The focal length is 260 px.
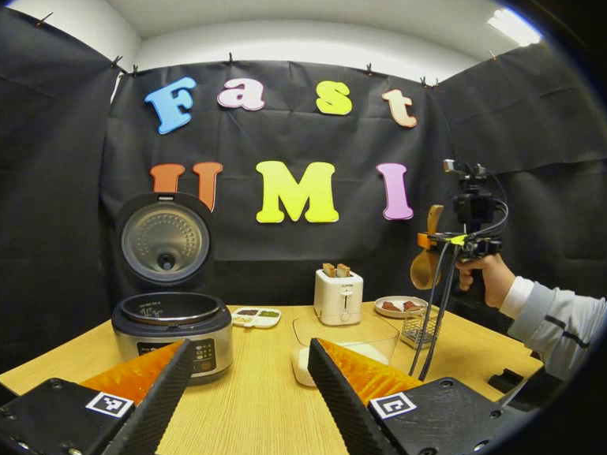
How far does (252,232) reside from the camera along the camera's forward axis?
3.361 ft

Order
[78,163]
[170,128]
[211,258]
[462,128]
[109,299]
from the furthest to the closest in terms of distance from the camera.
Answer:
[462,128] → [170,128] → [109,299] → [78,163] → [211,258]

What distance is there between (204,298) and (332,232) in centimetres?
70.0

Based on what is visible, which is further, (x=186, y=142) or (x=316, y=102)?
(x=316, y=102)

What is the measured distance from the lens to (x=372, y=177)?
1138 mm

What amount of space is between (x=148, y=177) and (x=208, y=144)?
1.082 ft

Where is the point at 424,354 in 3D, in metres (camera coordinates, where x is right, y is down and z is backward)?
(0.303, 0.332, -0.477)

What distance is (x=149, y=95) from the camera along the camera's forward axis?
3.195 feet

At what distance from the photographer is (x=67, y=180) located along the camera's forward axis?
67.3cm

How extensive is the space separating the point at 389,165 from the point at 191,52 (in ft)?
4.504

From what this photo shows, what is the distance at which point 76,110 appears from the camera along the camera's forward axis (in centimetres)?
66.2

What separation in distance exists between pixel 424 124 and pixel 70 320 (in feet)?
6.661

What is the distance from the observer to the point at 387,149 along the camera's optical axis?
1165 mm

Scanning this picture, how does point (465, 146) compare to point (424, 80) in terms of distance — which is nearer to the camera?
point (465, 146)

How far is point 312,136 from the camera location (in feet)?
3.668

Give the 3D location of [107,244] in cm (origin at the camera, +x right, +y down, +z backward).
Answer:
(-86.4, 8.4, -87.1)

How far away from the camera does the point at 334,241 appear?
1.081 m
